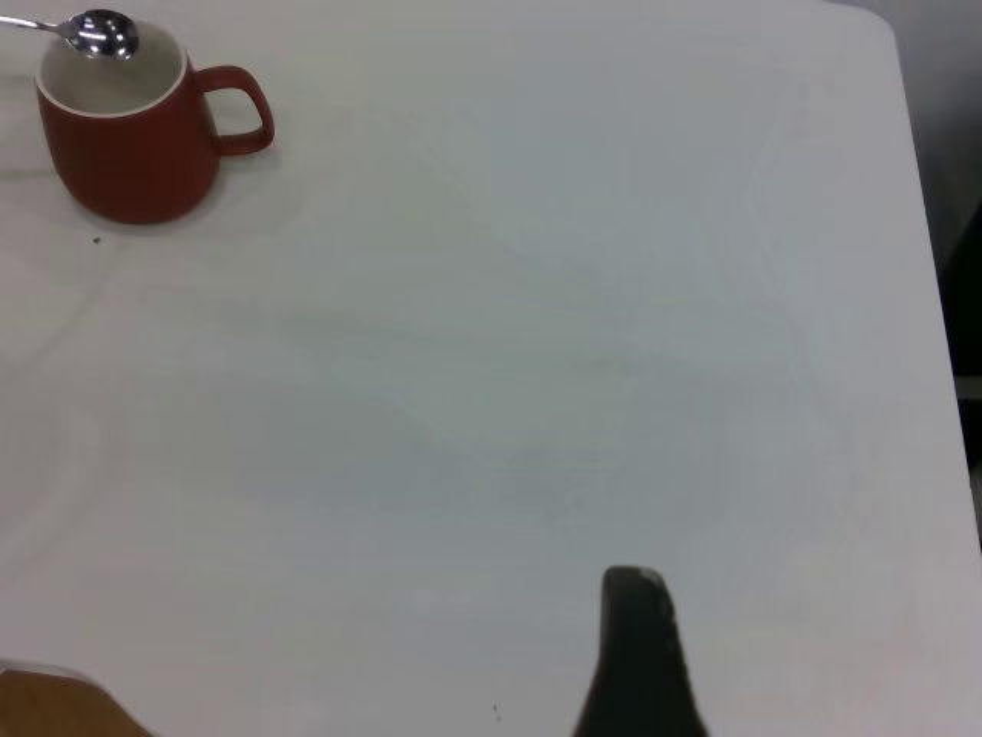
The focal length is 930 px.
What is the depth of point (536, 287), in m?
0.568
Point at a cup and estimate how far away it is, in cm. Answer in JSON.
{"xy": [131, 129], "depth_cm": 49.8}
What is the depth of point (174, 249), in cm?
56.2
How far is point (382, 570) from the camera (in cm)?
47.3
